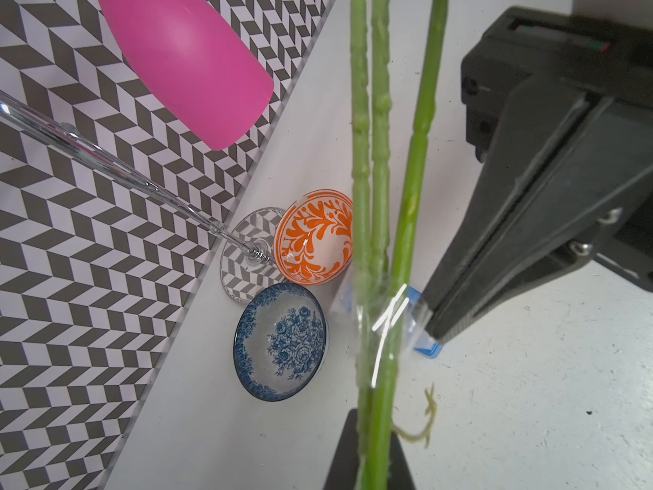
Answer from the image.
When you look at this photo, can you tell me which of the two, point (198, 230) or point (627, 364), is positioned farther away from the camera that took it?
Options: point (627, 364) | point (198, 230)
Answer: point (198, 230)
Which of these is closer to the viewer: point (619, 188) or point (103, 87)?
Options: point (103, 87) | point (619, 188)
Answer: point (619, 188)
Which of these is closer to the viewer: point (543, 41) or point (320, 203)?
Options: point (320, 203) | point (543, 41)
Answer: point (543, 41)
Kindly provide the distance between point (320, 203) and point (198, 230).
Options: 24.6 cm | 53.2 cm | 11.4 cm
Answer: 24.6 cm
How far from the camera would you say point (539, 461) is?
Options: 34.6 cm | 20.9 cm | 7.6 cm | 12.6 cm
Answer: 20.9 cm
